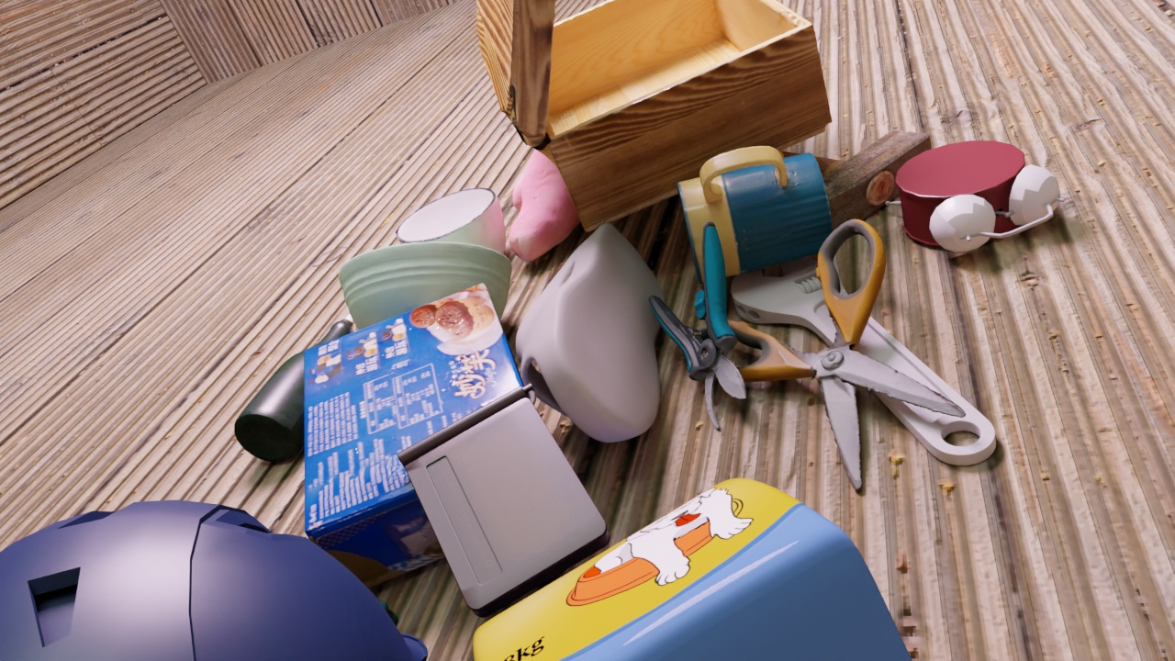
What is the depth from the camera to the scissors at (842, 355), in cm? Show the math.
Opposite edges: (706, 227), (860, 486)
Actual size parallel to the image plane ≈ 20.3 cm
Size in the image = √((860 - 706)² + (486 - 227)²) = 301 px
Focal length ≈ 840 px
Depth = focal length · actual size / size in the image = 840 · 20.3 / 301 = 56.7 cm
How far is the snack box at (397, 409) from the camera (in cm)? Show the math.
Opposite edges: (412, 311), (412, 570)
Actual size parallel to the image plane ≈ 18.7 cm
Size in the image = 570 - 311 = 259 px
Depth = focal length · actual size / size in the image = 840 · 18.7 / 259 = 60.6 cm
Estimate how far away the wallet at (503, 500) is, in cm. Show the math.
Opposite edges: (452, 423), (542, 587)
Actual size parallel to the image plane ≈ 10.8 cm
Size in the image = √((542 - 452)² + (587 - 423)²) = 187 px
Depth = focal length · actual size / size in the image = 840 · 10.8 / 187 = 48.5 cm
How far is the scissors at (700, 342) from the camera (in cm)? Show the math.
Opposite edges: (709, 223), (740, 399)
Actual size parallel to the image plane ≈ 12.9 cm
Size in the image = √((740 - 709)² + (399 - 223)²) = 179 px
Depth = focal length · actual size / size in the image = 840 · 12.9 / 179 = 60.5 cm
